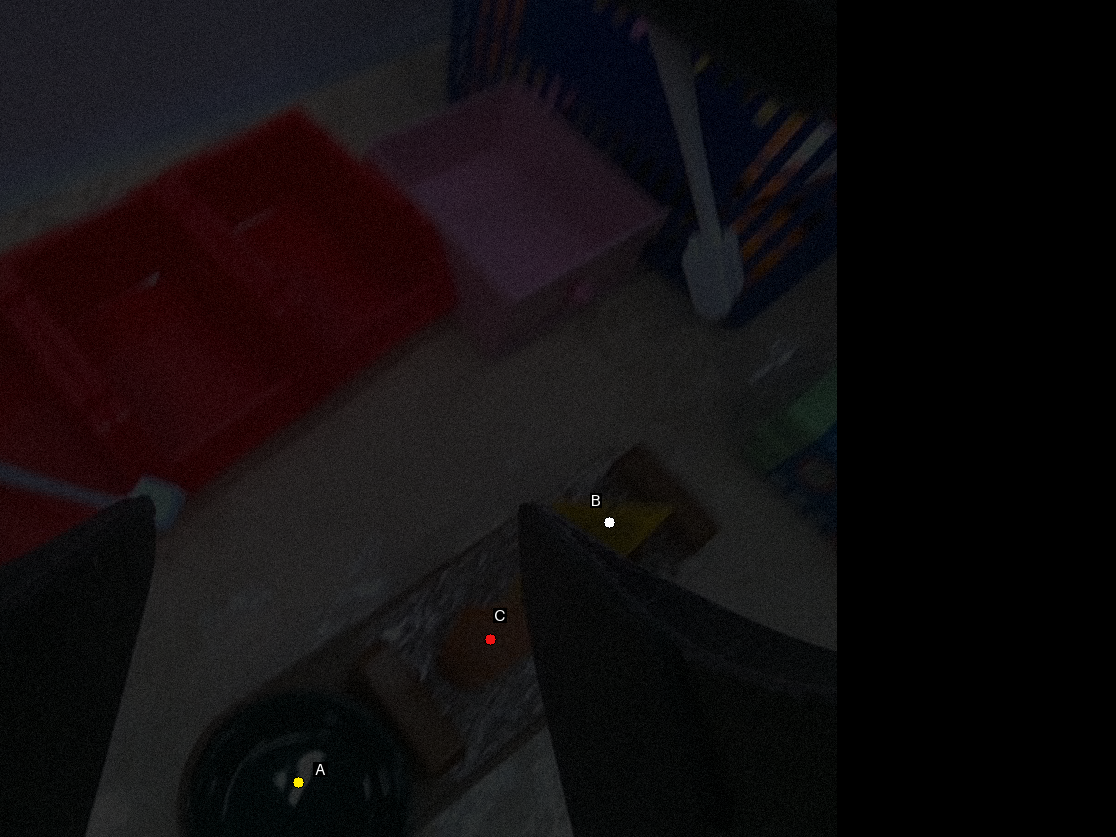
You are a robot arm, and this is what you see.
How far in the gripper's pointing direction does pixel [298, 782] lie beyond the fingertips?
8 millimetres
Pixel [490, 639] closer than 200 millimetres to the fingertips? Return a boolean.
true
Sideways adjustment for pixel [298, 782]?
left by 27 millimetres
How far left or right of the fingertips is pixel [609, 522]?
right by 100 millimetres
